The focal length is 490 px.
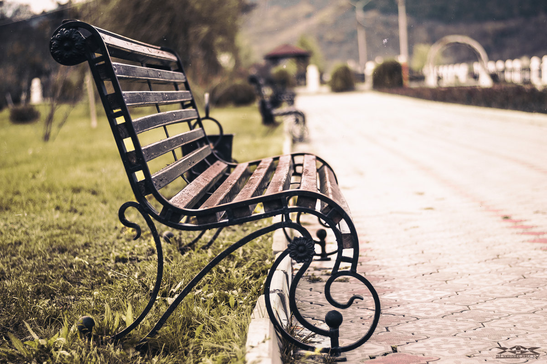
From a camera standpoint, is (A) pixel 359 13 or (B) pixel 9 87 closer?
(B) pixel 9 87

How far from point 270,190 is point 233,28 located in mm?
15485

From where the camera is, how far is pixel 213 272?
9.46ft

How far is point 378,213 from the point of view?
4531 mm

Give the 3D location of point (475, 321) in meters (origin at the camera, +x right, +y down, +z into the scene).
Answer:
(0.97, 0.67, 2.34)

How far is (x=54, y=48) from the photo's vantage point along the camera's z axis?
1.93 metres

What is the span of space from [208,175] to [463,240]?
2037 mm

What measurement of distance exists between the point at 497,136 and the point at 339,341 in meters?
8.42

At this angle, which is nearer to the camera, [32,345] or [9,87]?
[32,345]

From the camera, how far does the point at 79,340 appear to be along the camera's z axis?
200 cm

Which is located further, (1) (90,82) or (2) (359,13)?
(2) (359,13)

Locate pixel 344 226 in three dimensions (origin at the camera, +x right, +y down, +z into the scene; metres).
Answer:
(0.37, 0.24, 2.56)

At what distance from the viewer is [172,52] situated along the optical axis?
3309mm

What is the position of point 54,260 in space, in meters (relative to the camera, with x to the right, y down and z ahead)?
(-1.44, 0.52, 3.20)

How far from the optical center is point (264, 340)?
6.04 ft

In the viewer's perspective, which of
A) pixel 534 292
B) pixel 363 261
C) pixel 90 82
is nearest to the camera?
pixel 534 292

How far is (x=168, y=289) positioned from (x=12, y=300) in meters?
0.82

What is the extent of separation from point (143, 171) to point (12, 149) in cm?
833

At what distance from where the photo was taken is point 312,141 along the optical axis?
1027cm

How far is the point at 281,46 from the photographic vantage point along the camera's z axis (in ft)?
72.0

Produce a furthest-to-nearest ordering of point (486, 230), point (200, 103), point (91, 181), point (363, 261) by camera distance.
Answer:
1. point (200, 103)
2. point (91, 181)
3. point (486, 230)
4. point (363, 261)

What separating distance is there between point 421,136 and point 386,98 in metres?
13.7

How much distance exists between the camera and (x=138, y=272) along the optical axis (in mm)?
2951
